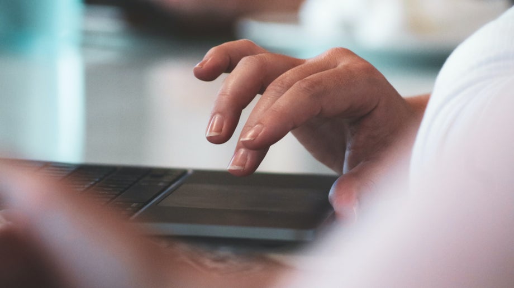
depth at the laptop keyboard - 67.4 centimetres.
the laptop camera range - 64.3 centimetres.
more distant: the point at (442, 197) or the laptop trackpad - The laptop trackpad.
the point at (387, 107) depth (from camera) - 71.3 centimetres.
depth to the point at (368, 110) - 70.5 centimetres.
